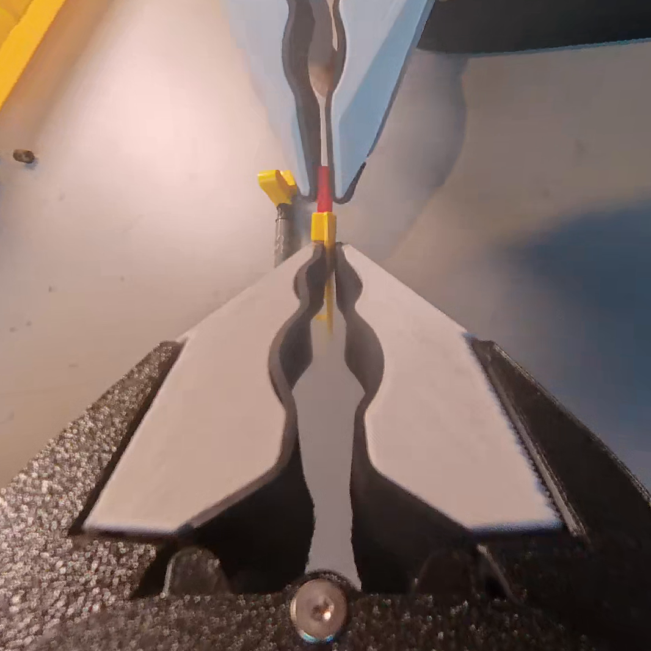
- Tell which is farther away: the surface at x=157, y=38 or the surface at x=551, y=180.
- the surface at x=157, y=38
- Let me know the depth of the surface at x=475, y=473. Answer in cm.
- 7.2 cm
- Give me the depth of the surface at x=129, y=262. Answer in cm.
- 23.9 cm
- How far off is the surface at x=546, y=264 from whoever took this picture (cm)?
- 17.6 cm
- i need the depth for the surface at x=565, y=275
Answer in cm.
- 17.3 cm
